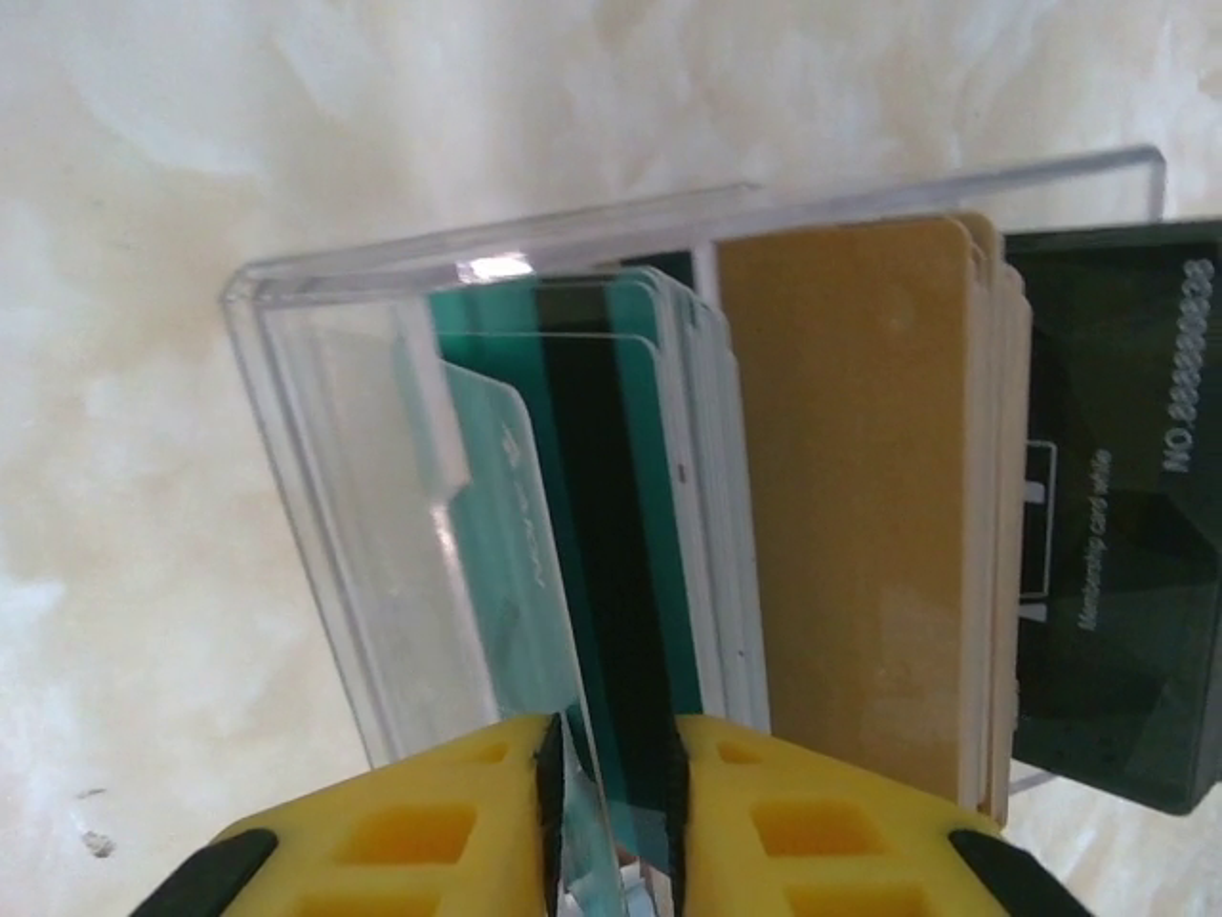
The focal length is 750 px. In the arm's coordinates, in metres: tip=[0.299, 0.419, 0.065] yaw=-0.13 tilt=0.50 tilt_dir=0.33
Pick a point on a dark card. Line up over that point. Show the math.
Dark card: at (1117, 480)
Spot straight below the gripper: (601, 733)
Error right in the picture ≈ 0.070 m
Error up in the picture ≈ 0.029 m
Picture right, in the arm's axes = (cos(yaw), sin(yaw)) = (cos(-0.13), sin(-0.13)) = (0.992, -0.130)
Picture up, in the arm's axes = (-sin(yaw), cos(yaw)) = (0.130, 0.992)
Move = error right * picture right + error up * picture up = 0.070 * (0.992, -0.130) + 0.029 * (0.130, 0.992) = (0.073, 0.020) m
New position = tip + move = (0.299, 0.419) + (0.073, 0.020) = (0.372, 0.439) m
Distance to move = sqrt(0.073^2 + 0.020^2) = 0.076 m
Already lined up (within 0.02 m)? 0.076 >= 0.02, so no
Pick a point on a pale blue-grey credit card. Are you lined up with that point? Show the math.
Pale blue-grey credit card: at (506, 554)
Spot straight below the gripper: (601, 733)
Error right in the picture ≈ -0.010 m
Error up in the picture ≈ 0.025 m
Picture right, in the arm's axes = (cos(yaw), sin(yaw)) = (cos(-0.13), sin(-0.13)) = (0.992, -0.130)
Picture up, in the arm's axes = (-sin(yaw), cos(yaw)) = (0.130, 0.992)
Move = error right * picture right + error up * picture up = -0.010 * (0.992, -0.130) + 0.025 * (0.130, 0.992) = (-0.007, 0.026) m
New position = tip + move = (0.299, 0.419) + (-0.007, 0.026) = (0.292, 0.445) m
Distance to move = sqrt((-0.007)^2 + 0.026^2) = 0.027 m
Lined up (within 0.02 m)? 0.027 >= 0.02, so no
